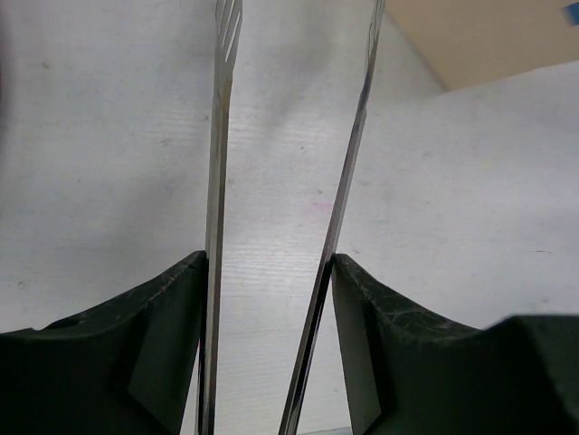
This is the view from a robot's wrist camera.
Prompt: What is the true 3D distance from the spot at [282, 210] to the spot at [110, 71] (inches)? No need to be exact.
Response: Approximately 6 inches

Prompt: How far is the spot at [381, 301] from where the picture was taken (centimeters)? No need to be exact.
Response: Approximately 9 centimeters

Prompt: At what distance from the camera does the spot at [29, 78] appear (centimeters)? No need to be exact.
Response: Approximately 20 centimeters

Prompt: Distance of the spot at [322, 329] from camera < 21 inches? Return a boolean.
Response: True

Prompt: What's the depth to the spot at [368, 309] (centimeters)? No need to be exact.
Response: Approximately 9 centimeters

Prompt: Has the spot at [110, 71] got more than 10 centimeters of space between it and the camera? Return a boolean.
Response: True

